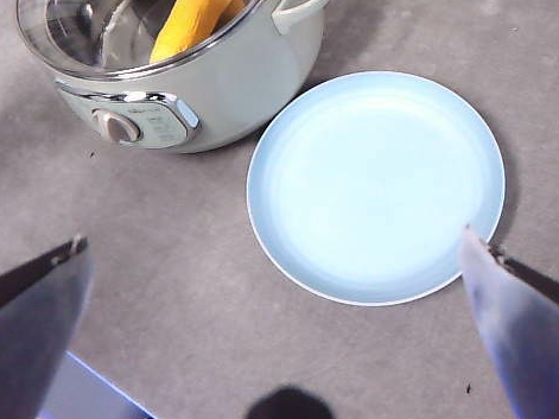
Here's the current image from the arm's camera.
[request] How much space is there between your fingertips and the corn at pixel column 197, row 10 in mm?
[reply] 355 mm
